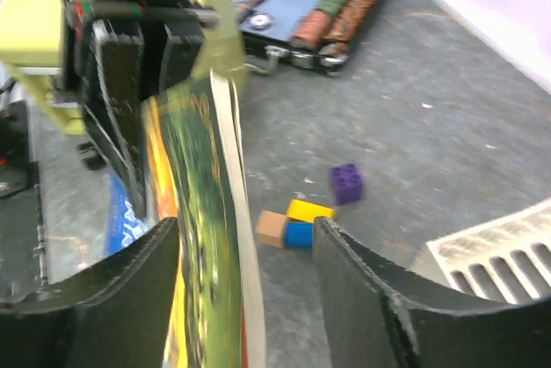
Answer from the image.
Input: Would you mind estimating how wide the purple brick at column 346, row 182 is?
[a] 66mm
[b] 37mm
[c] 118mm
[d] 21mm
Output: b
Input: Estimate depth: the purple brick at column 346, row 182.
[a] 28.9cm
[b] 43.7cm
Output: b
